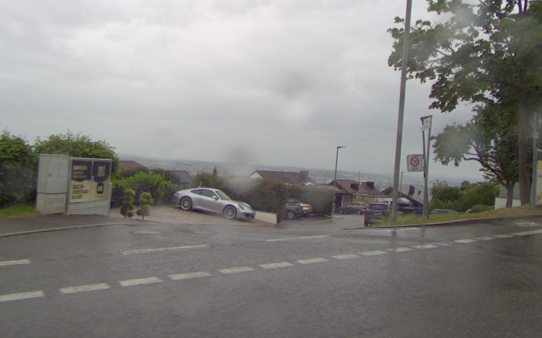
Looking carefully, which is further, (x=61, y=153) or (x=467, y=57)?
(x=467, y=57)

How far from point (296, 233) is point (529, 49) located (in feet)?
45.9

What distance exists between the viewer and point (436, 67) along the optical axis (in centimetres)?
1955

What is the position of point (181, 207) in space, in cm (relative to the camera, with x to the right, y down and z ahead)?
(-458, 188, 2299)

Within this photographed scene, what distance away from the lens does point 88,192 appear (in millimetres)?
12905

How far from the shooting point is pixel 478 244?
8793 millimetres

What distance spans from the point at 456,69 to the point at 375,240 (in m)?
13.2

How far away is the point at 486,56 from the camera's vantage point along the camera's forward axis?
16403 millimetres

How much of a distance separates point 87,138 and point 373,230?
908cm

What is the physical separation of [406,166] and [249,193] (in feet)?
31.4

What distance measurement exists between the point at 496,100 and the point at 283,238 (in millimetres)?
15203

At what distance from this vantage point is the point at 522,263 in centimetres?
728

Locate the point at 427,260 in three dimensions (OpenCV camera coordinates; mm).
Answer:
(6198, 3526, 18976)

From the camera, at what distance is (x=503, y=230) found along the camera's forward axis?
10798mm

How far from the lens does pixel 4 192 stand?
12.2m

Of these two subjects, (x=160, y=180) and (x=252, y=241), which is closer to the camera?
(x=252, y=241)

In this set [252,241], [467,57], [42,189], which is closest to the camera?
[252,241]

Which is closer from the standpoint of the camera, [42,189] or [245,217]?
[42,189]

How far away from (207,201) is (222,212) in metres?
1.06

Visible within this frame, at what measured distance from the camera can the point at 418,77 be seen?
773 inches

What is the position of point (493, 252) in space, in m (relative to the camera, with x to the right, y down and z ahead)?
(3.70, 1.34, 8.04)

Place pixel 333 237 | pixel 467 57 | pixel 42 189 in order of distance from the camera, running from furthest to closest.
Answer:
pixel 467 57
pixel 42 189
pixel 333 237

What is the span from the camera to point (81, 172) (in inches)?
493
